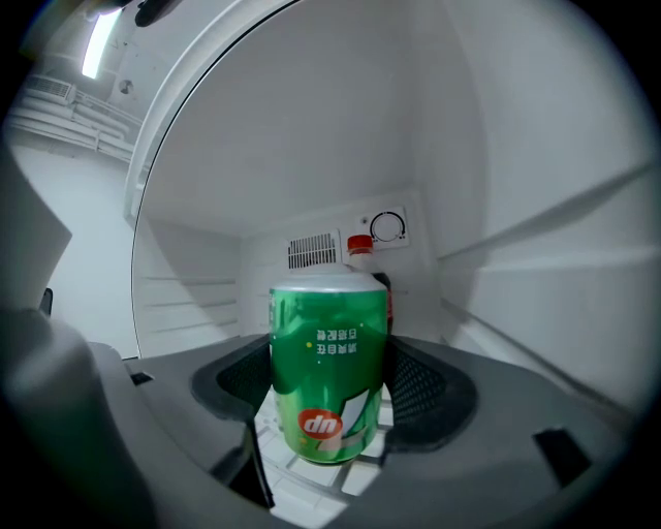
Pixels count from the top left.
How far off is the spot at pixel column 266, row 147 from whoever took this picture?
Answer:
11.0 cm
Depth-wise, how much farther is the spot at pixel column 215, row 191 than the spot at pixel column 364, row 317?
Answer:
9.0 cm
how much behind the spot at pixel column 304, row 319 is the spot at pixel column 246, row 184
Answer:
9.3 cm
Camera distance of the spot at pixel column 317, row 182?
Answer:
16.9 cm
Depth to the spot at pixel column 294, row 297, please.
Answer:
6.4 cm
